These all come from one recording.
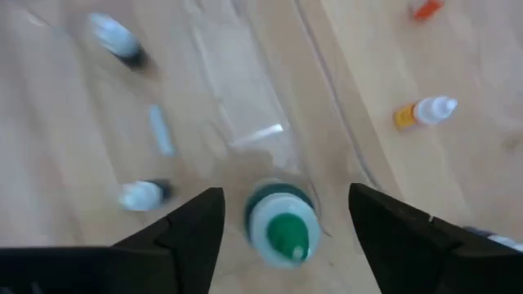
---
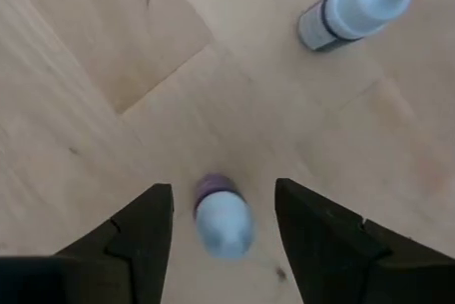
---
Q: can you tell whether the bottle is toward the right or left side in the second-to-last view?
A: right
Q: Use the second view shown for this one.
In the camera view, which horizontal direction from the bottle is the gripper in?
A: left
